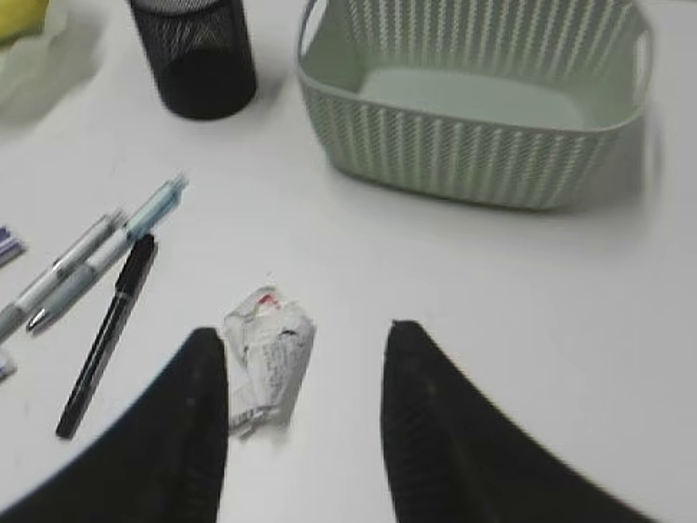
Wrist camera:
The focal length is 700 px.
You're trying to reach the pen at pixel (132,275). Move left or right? left
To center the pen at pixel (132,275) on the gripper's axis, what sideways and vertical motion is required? 10.3 centimeters left, then 13.1 centimeters down
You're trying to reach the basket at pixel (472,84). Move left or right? right
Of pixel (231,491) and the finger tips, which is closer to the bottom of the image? pixel (231,491)
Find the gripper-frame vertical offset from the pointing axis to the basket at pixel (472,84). 4.3 centimeters down
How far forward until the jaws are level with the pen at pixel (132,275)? 29.1 centimeters
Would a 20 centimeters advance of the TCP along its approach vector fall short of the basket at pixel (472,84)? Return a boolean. true
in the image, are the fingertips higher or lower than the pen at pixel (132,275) lower
